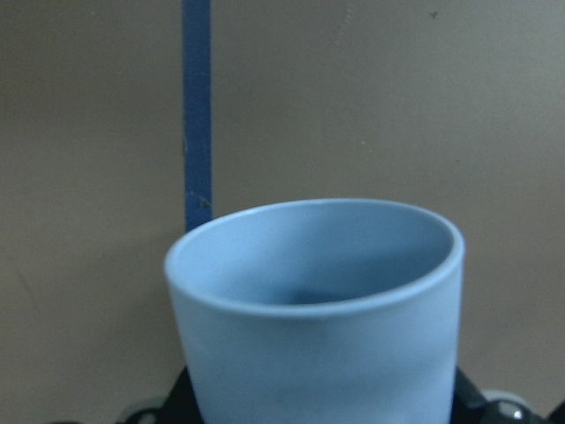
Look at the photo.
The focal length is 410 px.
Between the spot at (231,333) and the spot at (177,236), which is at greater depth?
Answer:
The spot at (177,236)
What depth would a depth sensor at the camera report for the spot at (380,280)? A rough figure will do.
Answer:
16 cm
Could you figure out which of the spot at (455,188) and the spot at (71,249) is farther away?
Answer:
The spot at (455,188)
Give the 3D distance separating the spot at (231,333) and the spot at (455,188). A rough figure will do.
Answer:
12 cm
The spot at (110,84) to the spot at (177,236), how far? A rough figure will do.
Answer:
6 cm
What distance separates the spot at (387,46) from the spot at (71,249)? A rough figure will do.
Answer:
14 cm
